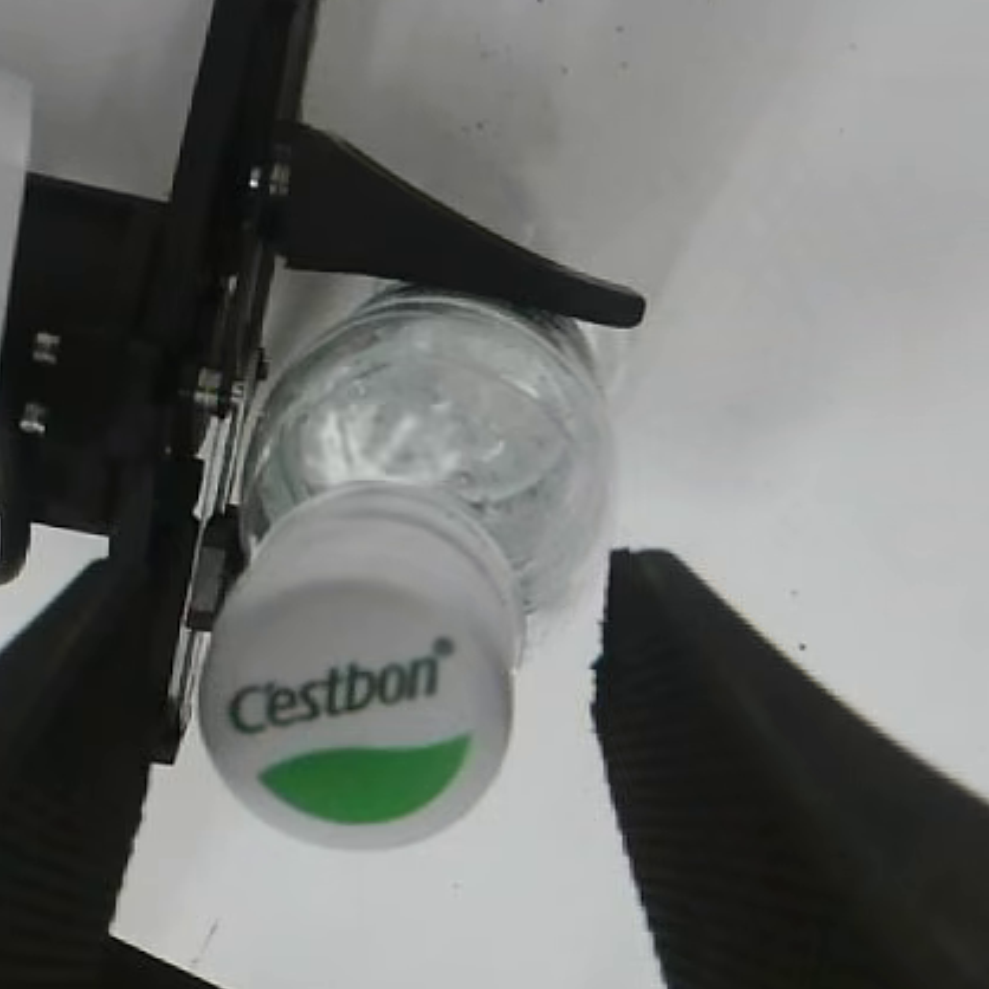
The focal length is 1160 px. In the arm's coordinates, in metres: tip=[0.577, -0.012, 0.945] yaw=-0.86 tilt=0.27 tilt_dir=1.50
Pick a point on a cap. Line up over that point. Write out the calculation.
Cap: at (358, 687)
Spot straight below the gripper: (379, 642)
Error right in the picture ≈ -0.001 m
Error up in the picture ≈ -0.002 m
Picture right, in the arm's axes = (cos(yaw), sin(yaw)) = (cos(-0.86), sin(-0.86)) = (0.652, -0.758)
Picture up, in the arm's axes = (-sin(yaw), cos(yaw)) = (0.758, 0.652)
Move = error right × picture right + error up × picture up = -0.001 × (0.652, -0.758) + (-0.002) × (0.758, 0.652) = (-0.002, -0.001) m
Goal = tip + move = (0.577, -0.012) + (-0.002, -0.001) = (0.575, -0.013) m
Distance to move = √((-0.002)² + (-0.001)²) = 0.002 m
Lined up before the move (within 0.02 m)? 0.002 < 0.02, so yes
